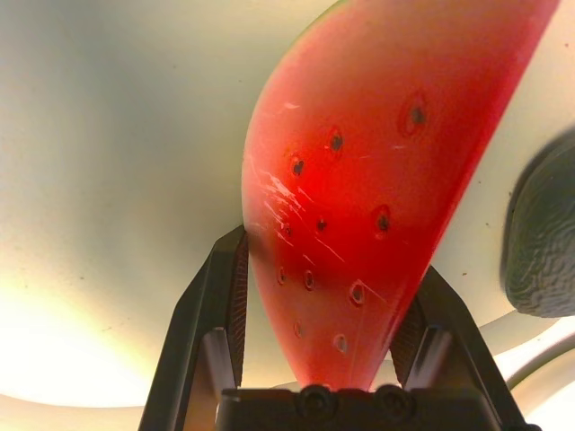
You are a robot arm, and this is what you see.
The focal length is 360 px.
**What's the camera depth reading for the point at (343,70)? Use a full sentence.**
The distance from the camera to the point at (343,70) is 8.8 cm.

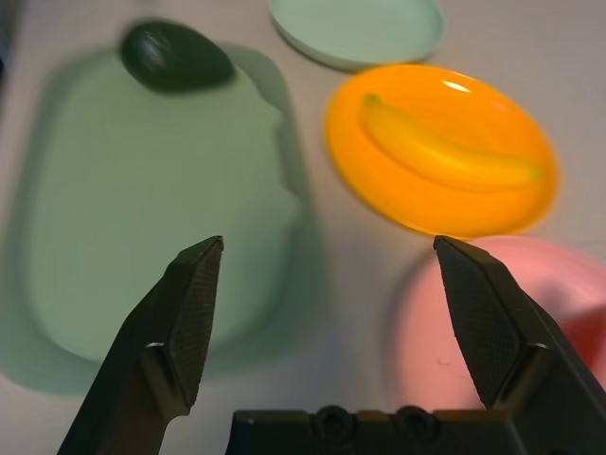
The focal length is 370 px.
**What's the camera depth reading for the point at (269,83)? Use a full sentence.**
The distance from the camera to the point at (269,83) is 35.9 cm.

